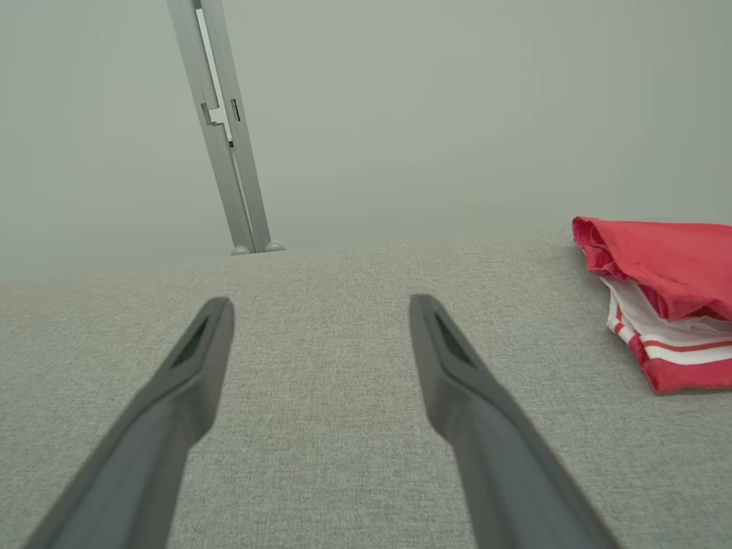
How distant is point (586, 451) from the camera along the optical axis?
233 mm

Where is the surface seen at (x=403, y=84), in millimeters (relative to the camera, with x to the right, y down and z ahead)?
(57, -299, 700)

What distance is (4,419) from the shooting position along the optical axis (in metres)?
0.269

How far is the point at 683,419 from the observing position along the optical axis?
24.7 cm

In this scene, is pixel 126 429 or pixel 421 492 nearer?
pixel 126 429

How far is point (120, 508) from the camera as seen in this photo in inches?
2.16

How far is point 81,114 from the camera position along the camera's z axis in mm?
688

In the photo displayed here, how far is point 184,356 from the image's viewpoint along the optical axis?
0.085 meters

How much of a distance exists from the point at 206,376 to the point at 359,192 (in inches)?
28.27

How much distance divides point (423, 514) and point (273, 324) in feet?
0.596

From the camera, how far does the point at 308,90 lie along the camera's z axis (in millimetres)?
695

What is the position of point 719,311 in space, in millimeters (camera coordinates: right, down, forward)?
(196, 21, 267)

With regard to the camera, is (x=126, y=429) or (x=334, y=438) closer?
(x=126, y=429)

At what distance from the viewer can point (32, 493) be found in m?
0.221

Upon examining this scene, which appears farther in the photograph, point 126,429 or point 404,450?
point 404,450

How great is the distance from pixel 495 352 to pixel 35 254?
916mm

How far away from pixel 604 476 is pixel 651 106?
71.0 centimetres

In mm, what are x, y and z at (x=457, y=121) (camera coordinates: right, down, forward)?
(145, -247, 731)

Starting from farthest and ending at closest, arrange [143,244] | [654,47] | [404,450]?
1. [143,244]
2. [654,47]
3. [404,450]

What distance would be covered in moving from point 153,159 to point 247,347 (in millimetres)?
569

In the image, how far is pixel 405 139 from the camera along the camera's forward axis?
2.430 feet

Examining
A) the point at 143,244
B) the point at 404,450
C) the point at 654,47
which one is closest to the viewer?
the point at 404,450

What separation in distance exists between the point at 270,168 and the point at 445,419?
0.723 m
